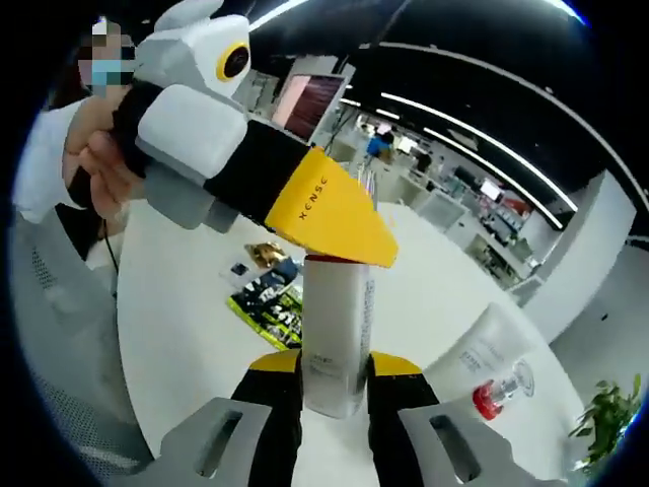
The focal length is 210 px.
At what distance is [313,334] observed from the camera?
8.8cm

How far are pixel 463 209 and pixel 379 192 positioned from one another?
3.842 ft

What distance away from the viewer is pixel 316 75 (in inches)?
19.86

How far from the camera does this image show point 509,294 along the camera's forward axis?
1.355 metres

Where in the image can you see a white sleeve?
(41, 167)

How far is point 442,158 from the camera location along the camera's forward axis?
4.609 meters

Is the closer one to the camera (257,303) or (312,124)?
(257,303)

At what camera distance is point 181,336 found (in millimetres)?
182

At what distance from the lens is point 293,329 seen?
26.2cm

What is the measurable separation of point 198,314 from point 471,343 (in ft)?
0.945

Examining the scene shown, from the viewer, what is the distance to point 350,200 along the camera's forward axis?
6.1cm

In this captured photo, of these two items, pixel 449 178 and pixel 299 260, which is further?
pixel 449 178

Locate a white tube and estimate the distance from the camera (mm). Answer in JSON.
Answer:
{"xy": [485, 351], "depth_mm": 127}

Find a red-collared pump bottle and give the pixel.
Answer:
(505, 391)

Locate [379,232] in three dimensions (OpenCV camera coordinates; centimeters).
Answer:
(1.4, -0.7, 7.1)

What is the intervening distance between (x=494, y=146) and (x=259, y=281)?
5.450 metres

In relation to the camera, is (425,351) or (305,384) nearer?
(305,384)

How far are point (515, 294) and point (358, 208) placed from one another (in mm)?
2057

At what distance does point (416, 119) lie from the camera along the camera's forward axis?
430.6 centimetres

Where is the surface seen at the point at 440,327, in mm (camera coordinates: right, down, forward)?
(216, 154, 392)
